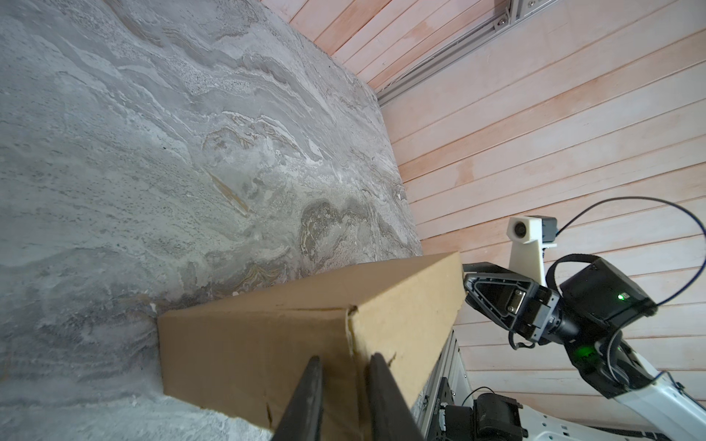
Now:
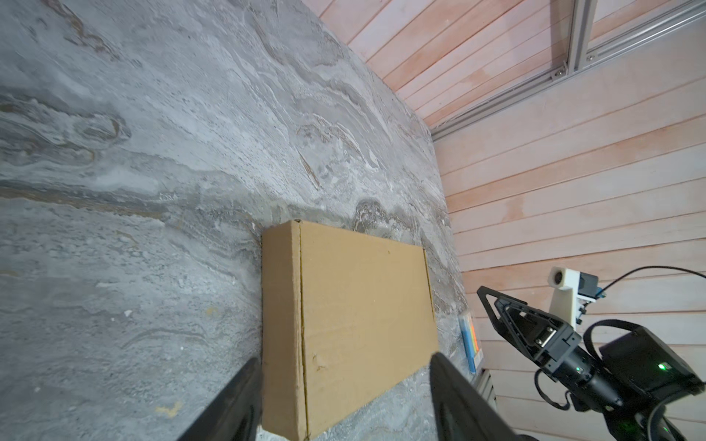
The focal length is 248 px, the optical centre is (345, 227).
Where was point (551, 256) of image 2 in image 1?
[500, 215]
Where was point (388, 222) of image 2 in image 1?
[342, 221]
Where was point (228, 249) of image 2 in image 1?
[116, 361]
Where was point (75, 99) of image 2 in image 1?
out of view
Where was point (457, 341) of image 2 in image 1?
hidden
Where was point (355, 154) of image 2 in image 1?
[290, 152]
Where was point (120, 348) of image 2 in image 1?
out of view
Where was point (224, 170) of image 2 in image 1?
[82, 246]
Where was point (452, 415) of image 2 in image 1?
on the gripper
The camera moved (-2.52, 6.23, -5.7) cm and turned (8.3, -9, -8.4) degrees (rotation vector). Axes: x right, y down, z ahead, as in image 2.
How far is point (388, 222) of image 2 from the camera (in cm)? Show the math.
Same point in image 1: (342, 221)
Lens distortion: small
With the camera's turn undone = (342, 221) rotated by (-8.3, 9, 8.4) degrees = (380, 260)
Parallax in y = 260 − 222 = 38 px
Pixels from centre = 260 − 227 = 33 px
Depth = (focal length × move down − pixels from centre × move ahead) / parallax = (248 × 6.23 − 33 × (-5.7)) / 38 = (1545.04 − (-188.1)) / 38 = 1733.14 / 38 = 45.6 cm
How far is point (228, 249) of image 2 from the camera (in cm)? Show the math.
Same point in image 1: (116, 361)
Lens distortion: small, but non-square pixels can throw off triangulation
Depth ≈ 22.1 cm
